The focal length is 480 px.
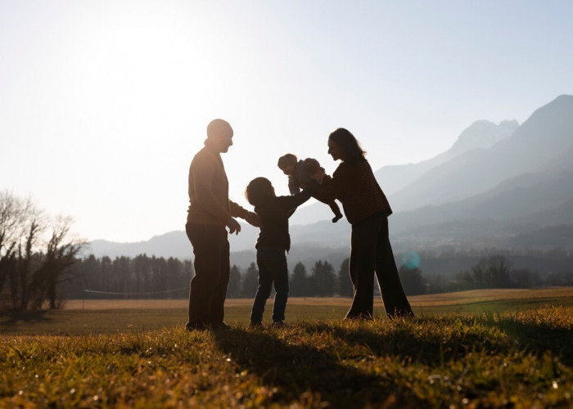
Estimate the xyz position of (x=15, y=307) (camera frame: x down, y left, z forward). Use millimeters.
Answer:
(14621, 38621, 67938)

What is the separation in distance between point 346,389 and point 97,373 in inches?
88.0

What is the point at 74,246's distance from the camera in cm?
7031

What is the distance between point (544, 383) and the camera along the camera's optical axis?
3.15 metres

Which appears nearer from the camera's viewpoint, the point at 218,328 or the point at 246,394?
the point at 246,394

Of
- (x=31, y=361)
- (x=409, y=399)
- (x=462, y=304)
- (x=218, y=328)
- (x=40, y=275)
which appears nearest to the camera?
(x=409, y=399)

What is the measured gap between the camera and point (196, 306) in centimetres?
716

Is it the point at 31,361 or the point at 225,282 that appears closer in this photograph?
the point at 31,361

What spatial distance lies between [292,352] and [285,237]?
381cm

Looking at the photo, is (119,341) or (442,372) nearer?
(442,372)

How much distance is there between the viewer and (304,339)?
199 inches

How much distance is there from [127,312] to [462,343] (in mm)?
70187

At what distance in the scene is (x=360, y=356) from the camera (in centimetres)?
415

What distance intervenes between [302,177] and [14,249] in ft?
205

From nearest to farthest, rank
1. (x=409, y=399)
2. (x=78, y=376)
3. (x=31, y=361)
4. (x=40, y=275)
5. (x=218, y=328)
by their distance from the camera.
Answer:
(x=409, y=399) < (x=78, y=376) < (x=31, y=361) < (x=218, y=328) < (x=40, y=275)

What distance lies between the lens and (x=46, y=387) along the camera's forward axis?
3652mm

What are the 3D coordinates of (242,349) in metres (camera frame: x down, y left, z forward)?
(1.45, 0.44, 4.77)

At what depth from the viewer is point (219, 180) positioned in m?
7.52

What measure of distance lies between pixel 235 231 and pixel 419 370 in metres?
4.14

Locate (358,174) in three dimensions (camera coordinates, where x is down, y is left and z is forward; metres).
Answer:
(-0.45, -1.09, 7.17)

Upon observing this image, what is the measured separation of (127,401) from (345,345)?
2.07 meters

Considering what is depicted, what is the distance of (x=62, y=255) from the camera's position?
68.3 m

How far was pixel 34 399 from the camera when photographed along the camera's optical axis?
11.1 feet
